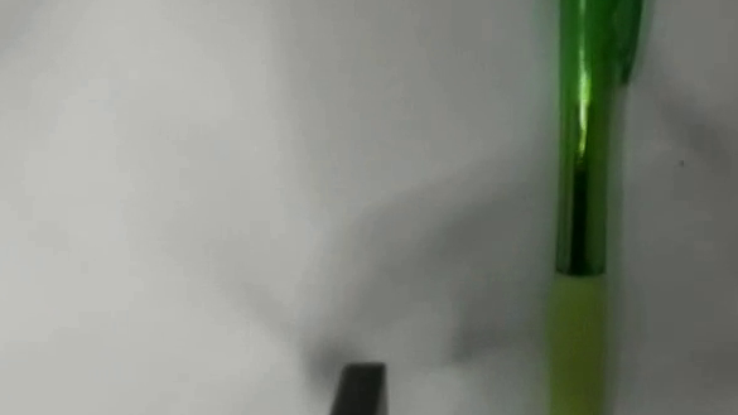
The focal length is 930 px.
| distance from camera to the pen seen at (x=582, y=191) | 0.159 m |
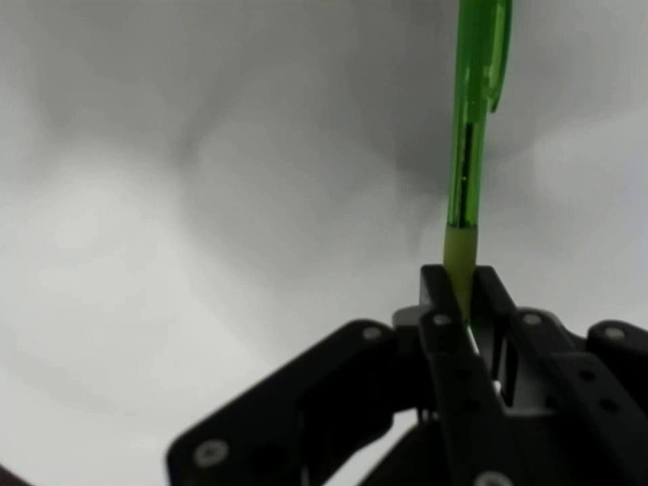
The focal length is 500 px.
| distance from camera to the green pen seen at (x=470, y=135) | 0.147 m |
